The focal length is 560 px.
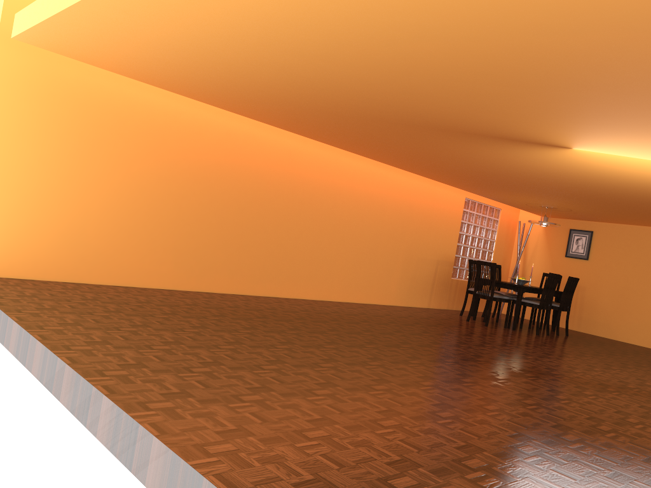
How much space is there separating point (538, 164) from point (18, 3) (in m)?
4.44

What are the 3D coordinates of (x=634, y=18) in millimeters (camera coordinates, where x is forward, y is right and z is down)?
(2065, 1133, -828)

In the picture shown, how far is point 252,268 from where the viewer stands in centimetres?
599

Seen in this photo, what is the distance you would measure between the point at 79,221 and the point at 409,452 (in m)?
3.69

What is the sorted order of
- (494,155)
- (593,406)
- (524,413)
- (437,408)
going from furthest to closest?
(494,155) > (593,406) > (524,413) > (437,408)

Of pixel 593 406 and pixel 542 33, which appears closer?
pixel 542 33

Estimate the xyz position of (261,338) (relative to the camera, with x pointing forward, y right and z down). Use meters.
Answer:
(3.76, -0.43, 0.63)

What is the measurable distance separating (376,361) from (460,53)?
196 centimetres

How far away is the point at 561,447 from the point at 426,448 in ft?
2.41

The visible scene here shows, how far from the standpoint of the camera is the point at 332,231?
22.0ft

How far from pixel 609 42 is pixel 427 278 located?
5.94m

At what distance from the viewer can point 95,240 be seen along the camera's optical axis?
191 inches

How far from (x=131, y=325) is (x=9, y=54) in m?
2.39

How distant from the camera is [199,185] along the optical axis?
5.45 meters

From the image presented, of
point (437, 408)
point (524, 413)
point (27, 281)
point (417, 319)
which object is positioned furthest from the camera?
point (417, 319)

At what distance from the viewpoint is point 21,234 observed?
4.45m

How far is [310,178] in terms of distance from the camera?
6384 millimetres

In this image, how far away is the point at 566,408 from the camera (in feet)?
10.6

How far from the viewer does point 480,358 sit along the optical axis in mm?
4515

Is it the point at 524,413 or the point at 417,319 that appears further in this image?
the point at 417,319

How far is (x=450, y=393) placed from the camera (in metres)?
3.12

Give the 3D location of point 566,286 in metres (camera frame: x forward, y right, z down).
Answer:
(7.47, 3.19, 0.56)

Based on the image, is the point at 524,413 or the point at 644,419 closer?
the point at 524,413
